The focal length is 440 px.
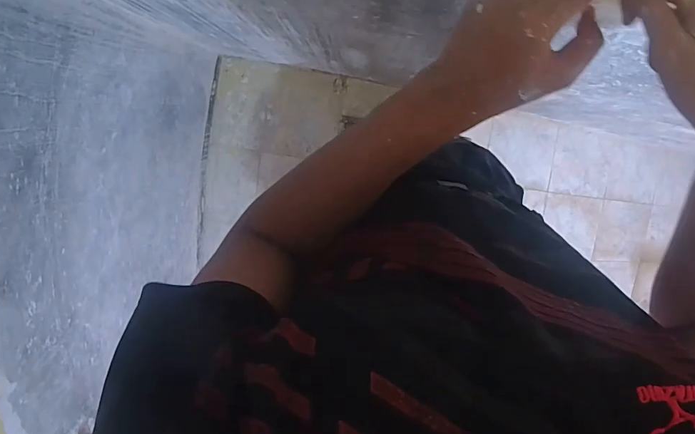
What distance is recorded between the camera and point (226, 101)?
83.41 inches

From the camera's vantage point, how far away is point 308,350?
8.59 inches

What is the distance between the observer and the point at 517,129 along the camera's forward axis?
2087mm

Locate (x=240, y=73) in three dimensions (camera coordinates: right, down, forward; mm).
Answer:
(-565, -678, 2075)

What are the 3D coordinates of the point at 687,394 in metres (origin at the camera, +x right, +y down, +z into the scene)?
(0.167, 0.104, 0.167)

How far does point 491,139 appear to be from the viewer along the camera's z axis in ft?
7.051

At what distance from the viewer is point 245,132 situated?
7.161ft

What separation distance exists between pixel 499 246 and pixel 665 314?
0.654 ft

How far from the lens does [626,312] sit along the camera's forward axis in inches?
9.35

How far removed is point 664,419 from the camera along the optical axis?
15.8cm

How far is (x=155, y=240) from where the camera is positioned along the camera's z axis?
5.533 feet

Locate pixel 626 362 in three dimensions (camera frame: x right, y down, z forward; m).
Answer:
(0.143, 0.086, 0.194)

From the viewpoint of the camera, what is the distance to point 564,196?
2282 millimetres
